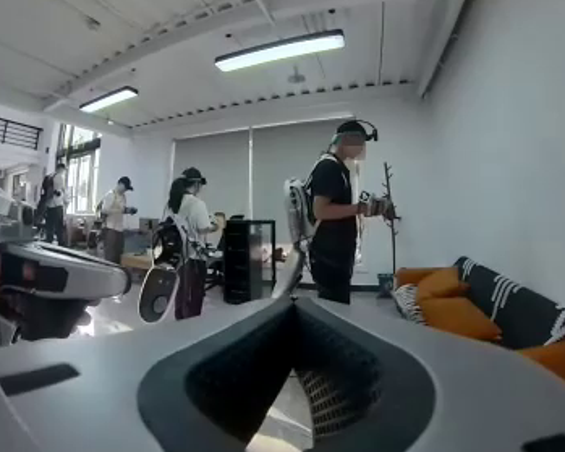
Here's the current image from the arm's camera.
Of the spot at [499, 315] and the spot at [373, 180], which sits deeper in the scene?
A. the spot at [499, 315]
B. the spot at [373, 180]
Answer: B
Checking: how far is the spot at [220, 289] from my camera right now?
A. 14.05 m
B. 27.91 m
C. 7.07 m
D. 3.56 m
Answer: D
Can you tell how far the spot at [484, 38] is from the camera?
A. 1.09 m
B. 0.61 m
C. 0.34 m
D. 0.19 m
Answer: A
